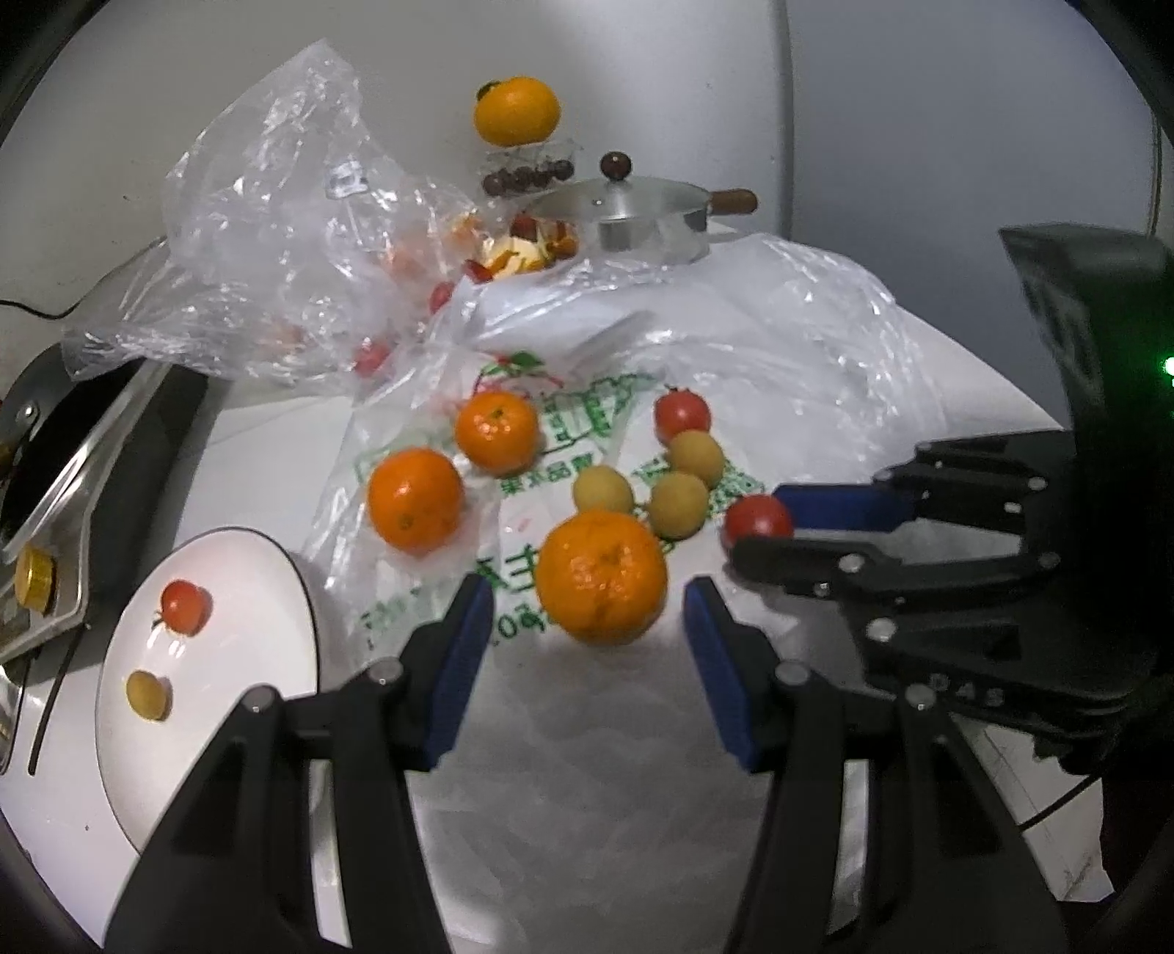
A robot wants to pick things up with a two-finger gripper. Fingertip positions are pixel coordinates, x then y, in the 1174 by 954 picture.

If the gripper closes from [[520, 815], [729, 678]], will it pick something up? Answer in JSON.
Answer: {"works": false, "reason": "misses"}

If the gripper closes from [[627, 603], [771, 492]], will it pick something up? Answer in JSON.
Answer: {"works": false, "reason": "finger_hits_object"}

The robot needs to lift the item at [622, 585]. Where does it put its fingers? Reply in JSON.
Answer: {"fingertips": [[517, 611], [694, 582]]}

